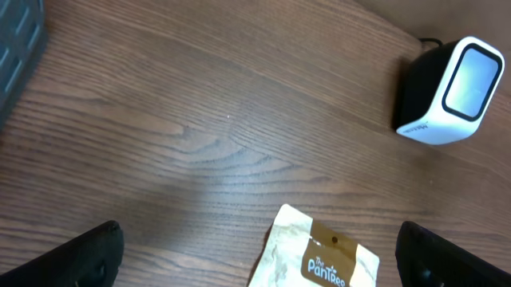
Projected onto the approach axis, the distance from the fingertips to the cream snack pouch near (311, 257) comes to 13.0 centimeters.
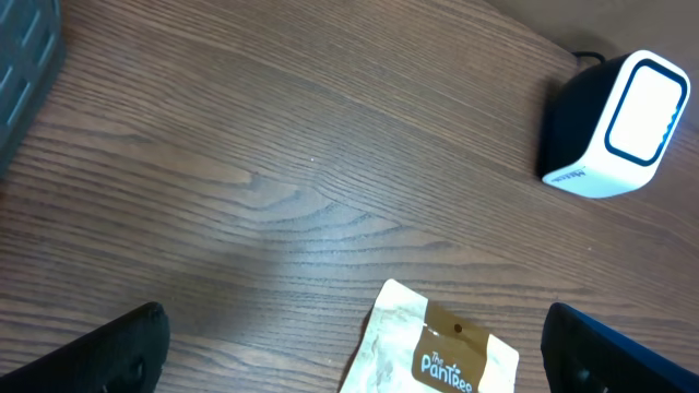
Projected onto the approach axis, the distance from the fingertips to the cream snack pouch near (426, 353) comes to 13.1 centimeters.
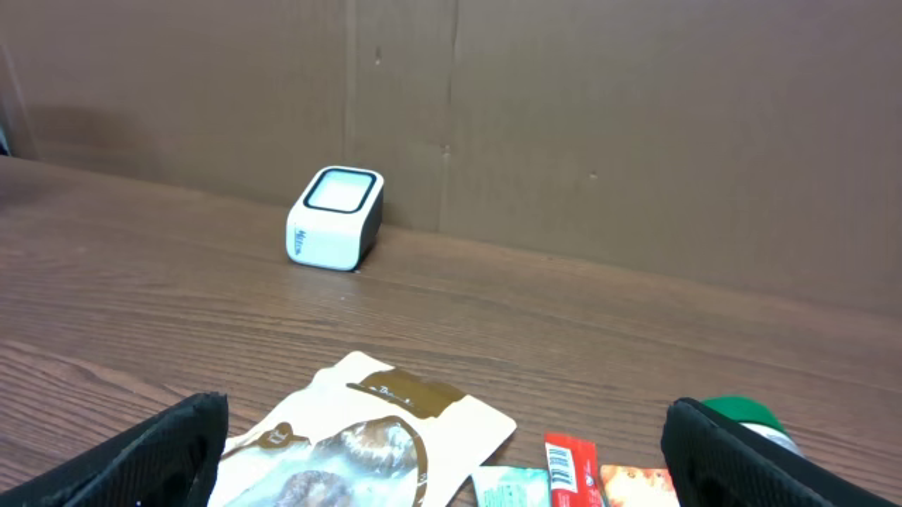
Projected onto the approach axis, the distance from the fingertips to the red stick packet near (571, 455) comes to 12.9 centimeters.
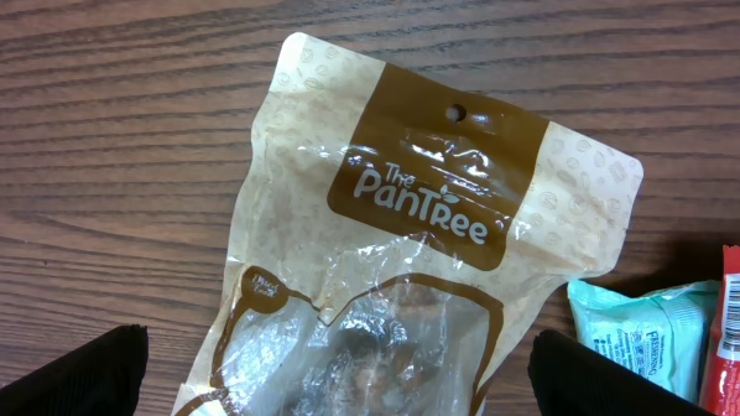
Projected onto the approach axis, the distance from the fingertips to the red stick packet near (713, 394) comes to 3.5 centimeters.
